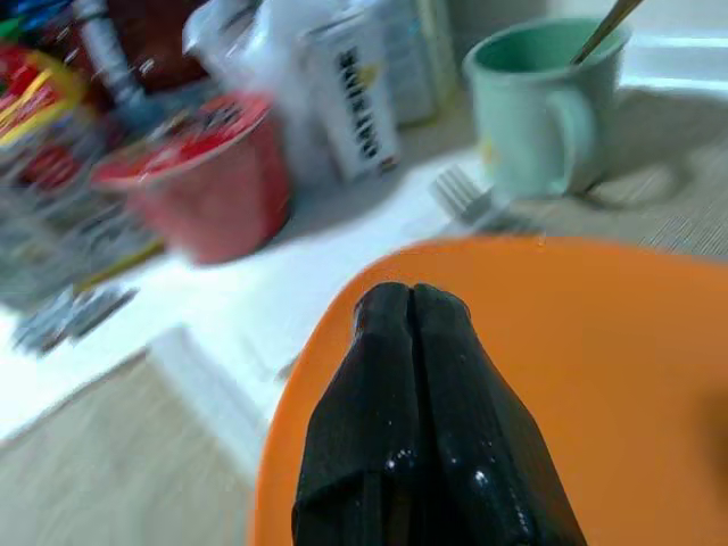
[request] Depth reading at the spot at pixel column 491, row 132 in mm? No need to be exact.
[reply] 275
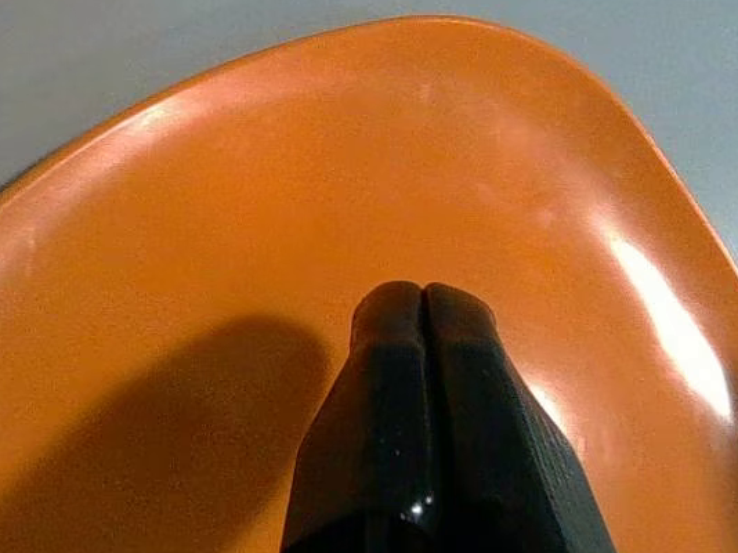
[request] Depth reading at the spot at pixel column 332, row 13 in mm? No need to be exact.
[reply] 141
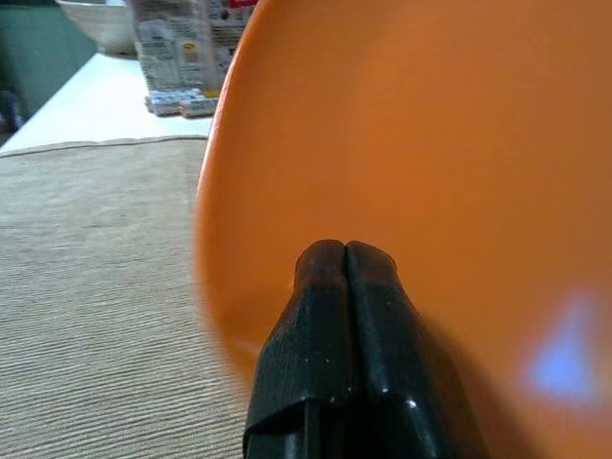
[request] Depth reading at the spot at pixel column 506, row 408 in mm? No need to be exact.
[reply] 97
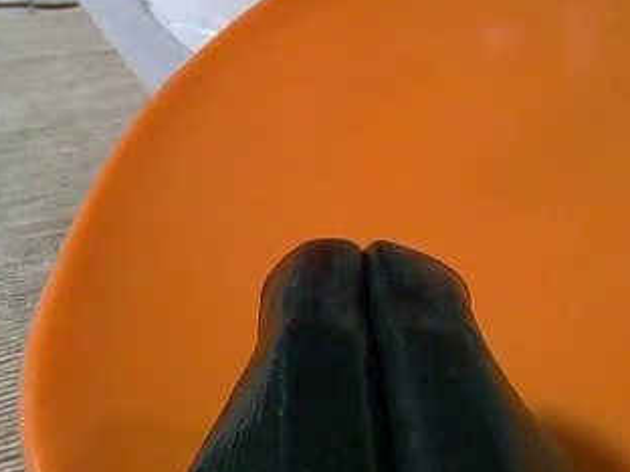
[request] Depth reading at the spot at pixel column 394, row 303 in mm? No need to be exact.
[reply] 82
